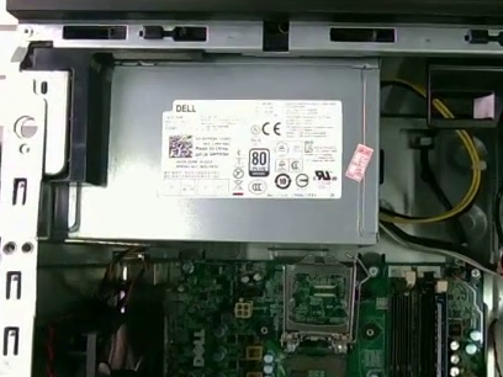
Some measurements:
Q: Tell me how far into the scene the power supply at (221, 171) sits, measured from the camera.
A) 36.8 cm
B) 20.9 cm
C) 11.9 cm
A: B
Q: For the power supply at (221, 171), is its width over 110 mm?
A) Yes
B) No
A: B
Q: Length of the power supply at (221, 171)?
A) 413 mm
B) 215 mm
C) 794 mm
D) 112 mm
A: D
